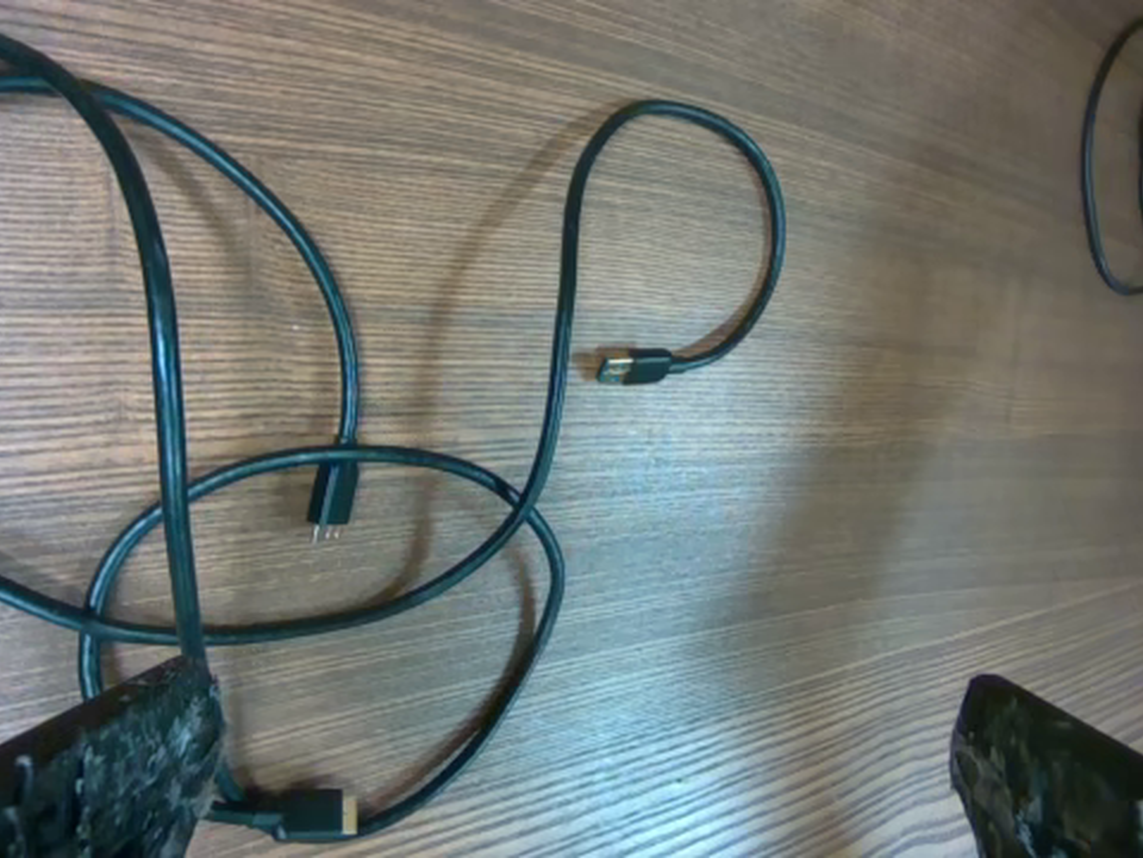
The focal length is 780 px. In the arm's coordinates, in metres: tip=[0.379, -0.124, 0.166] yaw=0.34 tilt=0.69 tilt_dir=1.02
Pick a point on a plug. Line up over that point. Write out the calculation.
Plug: at (639, 368)
Going straight down, the gripper lands at: (290, 513)
Gap right in the picture ~ 0.134 m
Gap up in the picture ~ 0.050 m
Picture right, in the arm's axes = (cos(yaw), sin(yaw)) = (cos(0.34), sin(0.34)) = (0.943, 0.333)
Picture up, in the arm's axes = (-sin(yaw), cos(yaw)) = (-0.333, 0.943)
Move = gap right * picture right + gap up * picture up = 0.134 * (0.943, 0.333) + 0.050 * (-0.333, 0.943) = (0.110, 0.092) m
Goal = tip + move = (0.379, -0.124) + (0.110, 0.092) = (0.489, -0.032) m
Distance to move = sqrt(0.110**2 + 0.092**2) = 0.143 m
Lined up to begin with (within 0.02 m)? 0.143 >= 0.02, so no
